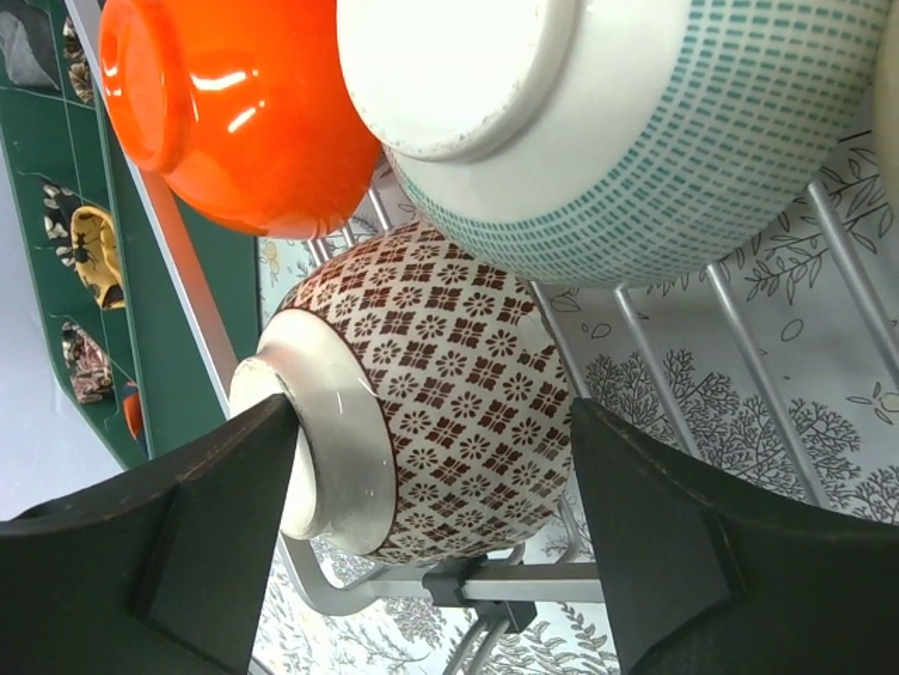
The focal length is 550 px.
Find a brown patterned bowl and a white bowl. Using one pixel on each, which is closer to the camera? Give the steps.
Brown patterned bowl: pixel (410, 352), depth ~ 13.5 cm
White bowl: pixel (587, 141), depth ~ 9.1 cm
Comparison: 9.1 < 13.5
Answer: white bowl
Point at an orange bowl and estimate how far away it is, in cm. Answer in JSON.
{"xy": [229, 104], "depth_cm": 16.0}
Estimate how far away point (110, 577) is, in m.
0.07
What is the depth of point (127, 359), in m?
0.39
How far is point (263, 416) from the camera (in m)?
0.12
